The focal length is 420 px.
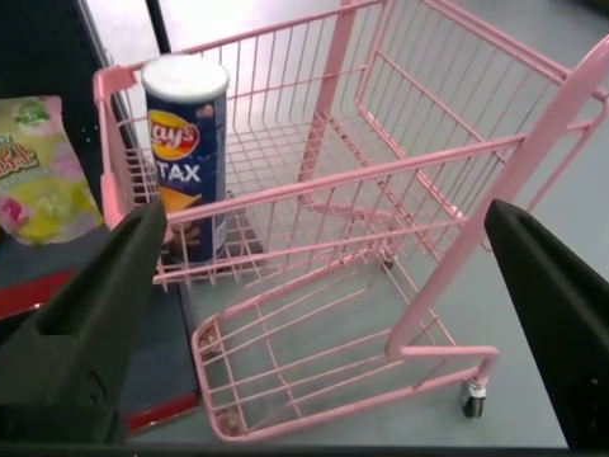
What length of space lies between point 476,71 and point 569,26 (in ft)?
3.04

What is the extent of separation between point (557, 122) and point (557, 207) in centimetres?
125.9

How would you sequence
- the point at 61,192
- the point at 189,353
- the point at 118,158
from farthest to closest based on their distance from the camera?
the point at 189,353 → the point at 61,192 → the point at 118,158

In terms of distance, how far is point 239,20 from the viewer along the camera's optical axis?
2.27 metres

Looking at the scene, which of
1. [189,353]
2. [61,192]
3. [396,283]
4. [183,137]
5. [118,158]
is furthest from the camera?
[396,283]

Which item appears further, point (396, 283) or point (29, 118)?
point (396, 283)

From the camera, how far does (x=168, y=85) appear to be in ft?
1.02

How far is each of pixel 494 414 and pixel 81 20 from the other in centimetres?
112.9

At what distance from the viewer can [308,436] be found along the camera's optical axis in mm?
909

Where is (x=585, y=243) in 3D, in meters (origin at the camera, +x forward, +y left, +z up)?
(1.349, -0.894, -0.047)

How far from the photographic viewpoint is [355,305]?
1.10 meters

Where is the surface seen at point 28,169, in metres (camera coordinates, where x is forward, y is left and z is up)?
(0.542, 0.371, 0.079)

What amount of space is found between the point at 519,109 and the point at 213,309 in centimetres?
162.3

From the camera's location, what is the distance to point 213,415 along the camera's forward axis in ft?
2.72

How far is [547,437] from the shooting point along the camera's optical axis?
931mm

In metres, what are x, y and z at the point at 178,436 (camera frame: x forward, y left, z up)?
(0.895, 0.277, -0.455)

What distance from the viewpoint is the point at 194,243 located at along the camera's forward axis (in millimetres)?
430

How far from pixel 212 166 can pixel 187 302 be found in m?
0.70

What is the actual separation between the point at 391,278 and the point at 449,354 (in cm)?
43.6

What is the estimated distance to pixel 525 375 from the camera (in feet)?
3.34

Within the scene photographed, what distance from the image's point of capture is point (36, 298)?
57.7 centimetres

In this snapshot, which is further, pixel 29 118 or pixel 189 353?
pixel 189 353
